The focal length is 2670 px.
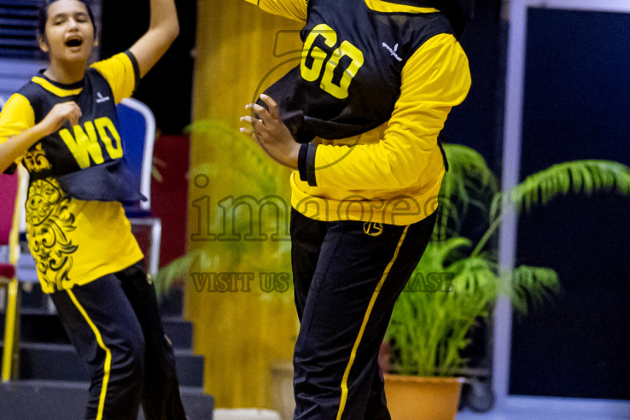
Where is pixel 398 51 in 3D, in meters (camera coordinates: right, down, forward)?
(0.19, -0.35, 5.95)

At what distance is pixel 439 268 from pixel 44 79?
524cm

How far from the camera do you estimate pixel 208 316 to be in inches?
593

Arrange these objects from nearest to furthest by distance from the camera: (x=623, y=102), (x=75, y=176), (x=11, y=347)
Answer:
(x=75, y=176)
(x=11, y=347)
(x=623, y=102)

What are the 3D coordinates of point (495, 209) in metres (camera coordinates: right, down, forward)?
(1.16, 0.00, 17.09)

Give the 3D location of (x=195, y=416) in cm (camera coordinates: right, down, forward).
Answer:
(-55, 94, 1224)

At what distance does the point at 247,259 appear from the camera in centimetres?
1430

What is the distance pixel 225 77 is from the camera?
1512 cm

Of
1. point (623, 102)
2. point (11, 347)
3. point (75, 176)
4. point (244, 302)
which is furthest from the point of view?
point (623, 102)

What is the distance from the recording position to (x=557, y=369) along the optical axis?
1771 cm

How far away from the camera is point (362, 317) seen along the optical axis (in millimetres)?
6017

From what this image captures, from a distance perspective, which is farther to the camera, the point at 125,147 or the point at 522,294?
the point at 522,294

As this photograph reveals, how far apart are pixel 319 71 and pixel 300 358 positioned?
66 centimetres

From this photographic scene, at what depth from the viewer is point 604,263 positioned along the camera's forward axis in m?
17.7

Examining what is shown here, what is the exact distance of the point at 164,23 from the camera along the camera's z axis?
9.01m

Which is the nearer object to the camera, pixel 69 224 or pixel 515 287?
pixel 69 224

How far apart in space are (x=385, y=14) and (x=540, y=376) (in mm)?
11794

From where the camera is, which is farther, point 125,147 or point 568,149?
point 568,149

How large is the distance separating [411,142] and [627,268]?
12.1 metres

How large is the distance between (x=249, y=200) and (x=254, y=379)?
3.92ft

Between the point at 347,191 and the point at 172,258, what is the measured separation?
36.7ft

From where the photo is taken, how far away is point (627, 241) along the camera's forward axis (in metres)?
17.7

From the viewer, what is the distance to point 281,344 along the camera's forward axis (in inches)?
593
